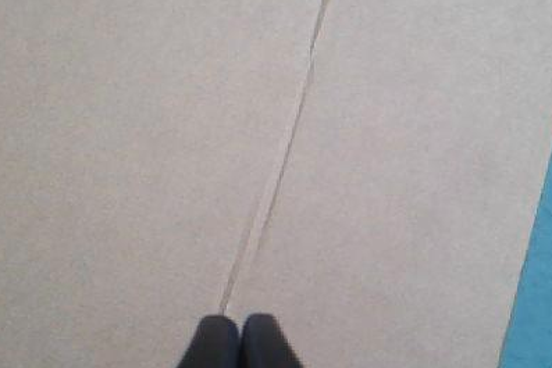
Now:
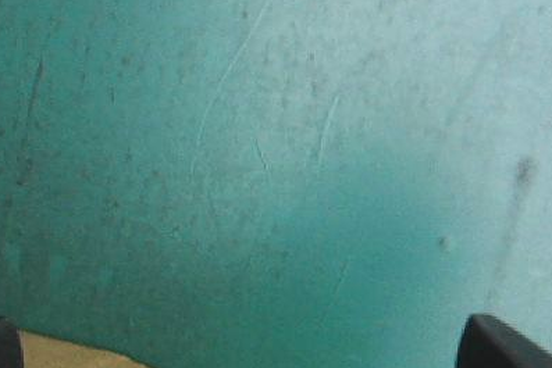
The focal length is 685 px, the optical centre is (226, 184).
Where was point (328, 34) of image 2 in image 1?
out of view
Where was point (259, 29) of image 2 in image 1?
out of view
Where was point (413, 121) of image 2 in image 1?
out of view
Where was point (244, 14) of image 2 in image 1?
out of view
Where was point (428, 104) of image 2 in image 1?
out of view
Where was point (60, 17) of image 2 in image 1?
out of view
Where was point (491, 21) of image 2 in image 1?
out of view
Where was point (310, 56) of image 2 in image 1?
out of view
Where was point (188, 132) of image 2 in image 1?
out of view
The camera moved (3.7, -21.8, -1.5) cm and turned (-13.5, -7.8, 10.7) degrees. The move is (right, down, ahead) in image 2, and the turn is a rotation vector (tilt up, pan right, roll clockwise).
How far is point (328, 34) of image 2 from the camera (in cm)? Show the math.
In image 1: out of view, so can't triangulate
Estimated depth ≈ 26.3 cm
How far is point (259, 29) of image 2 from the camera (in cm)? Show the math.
In image 1: out of view, so can't triangulate
Estimated depth ≈ 26.8 cm
